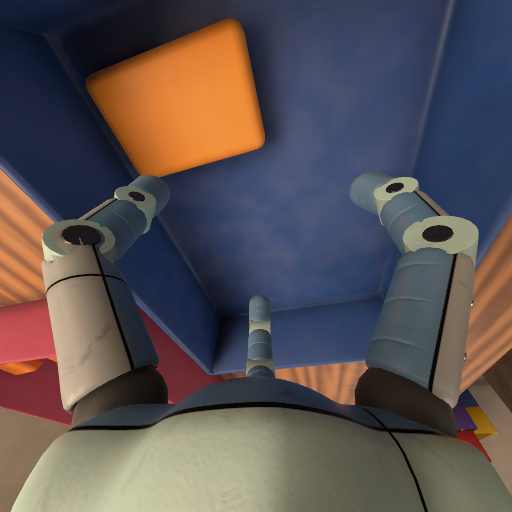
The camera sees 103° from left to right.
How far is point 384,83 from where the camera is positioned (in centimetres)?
18.5

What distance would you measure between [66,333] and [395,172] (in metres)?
0.303

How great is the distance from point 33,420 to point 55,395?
3731 millimetres

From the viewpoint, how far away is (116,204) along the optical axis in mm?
81

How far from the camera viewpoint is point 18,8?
0.131 m

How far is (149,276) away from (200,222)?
3.77 inches

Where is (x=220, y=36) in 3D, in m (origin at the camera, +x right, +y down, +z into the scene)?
(-0.026, -0.161, 0.148)

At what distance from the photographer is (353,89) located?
188mm

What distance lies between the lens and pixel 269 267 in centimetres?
33.5

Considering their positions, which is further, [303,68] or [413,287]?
[303,68]

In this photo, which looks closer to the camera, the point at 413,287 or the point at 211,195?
the point at 413,287

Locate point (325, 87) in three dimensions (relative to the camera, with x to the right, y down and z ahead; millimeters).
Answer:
(64, -156, 187)

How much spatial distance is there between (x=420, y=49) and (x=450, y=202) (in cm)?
13.3

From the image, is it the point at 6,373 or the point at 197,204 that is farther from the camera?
the point at 6,373

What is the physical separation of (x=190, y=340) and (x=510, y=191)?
35.8cm

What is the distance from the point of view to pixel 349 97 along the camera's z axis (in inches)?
7.55

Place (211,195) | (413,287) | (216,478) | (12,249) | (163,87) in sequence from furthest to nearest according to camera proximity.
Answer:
1. (12,249)
2. (211,195)
3. (163,87)
4. (413,287)
5. (216,478)

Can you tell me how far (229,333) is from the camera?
0.394 meters

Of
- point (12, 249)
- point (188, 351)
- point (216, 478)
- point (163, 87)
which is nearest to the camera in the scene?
point (216, 478)

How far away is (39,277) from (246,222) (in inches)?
15.79

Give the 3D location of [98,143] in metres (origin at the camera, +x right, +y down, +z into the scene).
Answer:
(-0.156, -0.111, 0.200)

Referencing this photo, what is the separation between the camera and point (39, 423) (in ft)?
9.037

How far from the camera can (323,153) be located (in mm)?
223
